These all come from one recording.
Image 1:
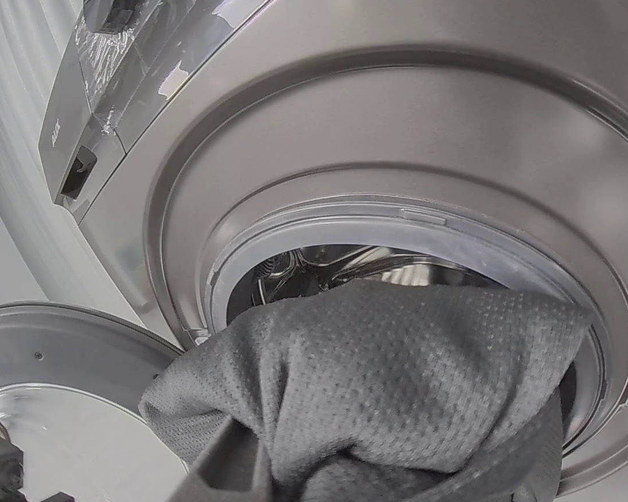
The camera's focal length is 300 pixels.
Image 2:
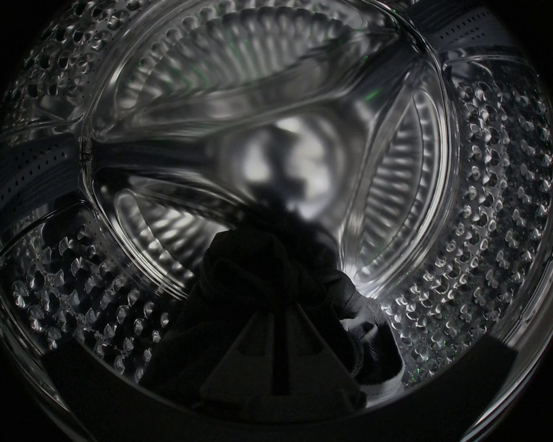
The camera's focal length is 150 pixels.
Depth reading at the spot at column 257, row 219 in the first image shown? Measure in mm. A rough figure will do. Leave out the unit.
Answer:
182
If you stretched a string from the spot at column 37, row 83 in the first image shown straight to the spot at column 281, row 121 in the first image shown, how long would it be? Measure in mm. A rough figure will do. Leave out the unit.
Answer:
1690
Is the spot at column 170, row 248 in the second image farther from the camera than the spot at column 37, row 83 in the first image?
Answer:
No.
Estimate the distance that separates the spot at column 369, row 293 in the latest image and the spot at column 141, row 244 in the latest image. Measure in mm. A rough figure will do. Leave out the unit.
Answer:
347
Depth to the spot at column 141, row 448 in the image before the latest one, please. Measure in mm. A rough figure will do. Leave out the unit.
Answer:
279
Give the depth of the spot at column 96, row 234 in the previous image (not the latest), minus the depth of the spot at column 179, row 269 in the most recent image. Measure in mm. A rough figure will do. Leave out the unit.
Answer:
111
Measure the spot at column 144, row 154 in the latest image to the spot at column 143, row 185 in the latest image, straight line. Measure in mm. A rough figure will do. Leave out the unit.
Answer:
32
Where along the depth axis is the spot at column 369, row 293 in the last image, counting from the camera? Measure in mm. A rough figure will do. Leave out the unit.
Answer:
211
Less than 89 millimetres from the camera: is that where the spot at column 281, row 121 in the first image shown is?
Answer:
No.
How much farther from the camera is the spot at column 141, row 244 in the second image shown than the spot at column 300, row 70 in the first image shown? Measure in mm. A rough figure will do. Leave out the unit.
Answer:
39
